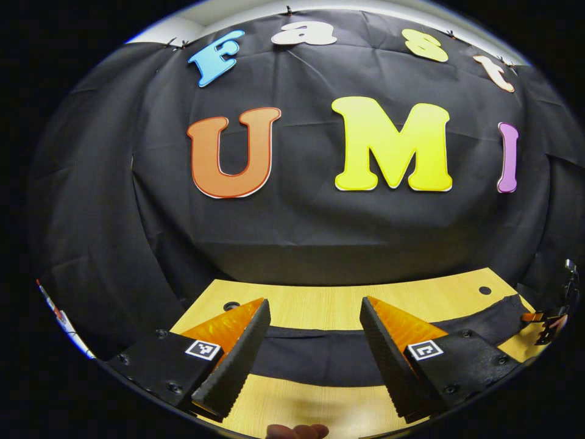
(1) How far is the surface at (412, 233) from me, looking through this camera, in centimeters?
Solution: Approx. 47.0 cm.
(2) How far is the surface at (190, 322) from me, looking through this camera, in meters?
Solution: Approx. 0.435 m.
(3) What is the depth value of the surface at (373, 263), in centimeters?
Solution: Approx. 53.0 cm.
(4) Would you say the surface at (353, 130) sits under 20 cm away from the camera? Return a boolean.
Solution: False
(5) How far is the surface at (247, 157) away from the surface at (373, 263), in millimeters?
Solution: Approx. 512 mm.
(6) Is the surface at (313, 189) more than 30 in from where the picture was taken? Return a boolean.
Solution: False
